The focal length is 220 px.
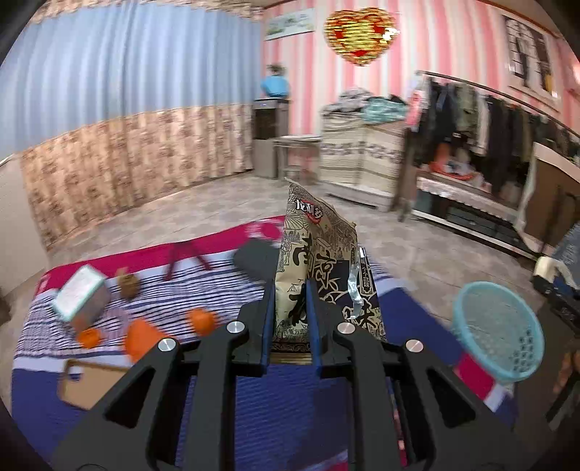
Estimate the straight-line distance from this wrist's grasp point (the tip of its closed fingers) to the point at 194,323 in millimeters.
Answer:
190

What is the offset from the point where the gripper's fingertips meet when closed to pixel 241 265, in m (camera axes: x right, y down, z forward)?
(-0.080, 0.024, 0.232)

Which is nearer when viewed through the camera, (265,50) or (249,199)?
(249,199)

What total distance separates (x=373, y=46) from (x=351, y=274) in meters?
2.632

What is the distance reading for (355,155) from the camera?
1.857 metres

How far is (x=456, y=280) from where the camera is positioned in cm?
107.1

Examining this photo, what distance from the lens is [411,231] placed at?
5.312 ft

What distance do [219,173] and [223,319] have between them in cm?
266.2

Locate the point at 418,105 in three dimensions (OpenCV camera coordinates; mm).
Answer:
(1010, -984, 1349)

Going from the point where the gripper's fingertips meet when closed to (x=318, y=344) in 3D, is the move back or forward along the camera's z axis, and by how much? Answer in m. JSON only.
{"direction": "back", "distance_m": 0.061}

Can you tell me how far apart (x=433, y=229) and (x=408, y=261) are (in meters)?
0.660

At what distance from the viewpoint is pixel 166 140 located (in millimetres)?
1979

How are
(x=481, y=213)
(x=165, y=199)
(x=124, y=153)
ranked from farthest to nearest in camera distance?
(x=165, y=199), (x=124, y=153), (x=481, y=213)

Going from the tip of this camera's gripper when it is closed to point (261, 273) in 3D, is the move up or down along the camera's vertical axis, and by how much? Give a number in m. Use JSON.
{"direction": "down", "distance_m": 0.033}

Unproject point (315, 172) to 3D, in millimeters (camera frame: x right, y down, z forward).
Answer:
(307, -687, 2576)

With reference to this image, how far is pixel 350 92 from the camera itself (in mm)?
1748

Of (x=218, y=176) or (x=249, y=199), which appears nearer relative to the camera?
(x=249, y=199)

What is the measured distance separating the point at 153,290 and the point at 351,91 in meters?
2.165

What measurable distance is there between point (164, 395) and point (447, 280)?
1451 millimetres

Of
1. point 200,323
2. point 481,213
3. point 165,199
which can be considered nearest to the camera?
point 200,323

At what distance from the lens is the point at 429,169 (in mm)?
1825

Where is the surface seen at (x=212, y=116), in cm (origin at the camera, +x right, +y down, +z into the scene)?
(-90.8, -134.1, 228.1)

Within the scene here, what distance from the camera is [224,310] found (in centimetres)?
29.9

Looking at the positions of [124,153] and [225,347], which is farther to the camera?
[124,153]

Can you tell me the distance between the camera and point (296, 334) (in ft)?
0.324

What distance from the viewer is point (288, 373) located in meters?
0.221

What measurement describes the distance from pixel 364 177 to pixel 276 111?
4.444ft
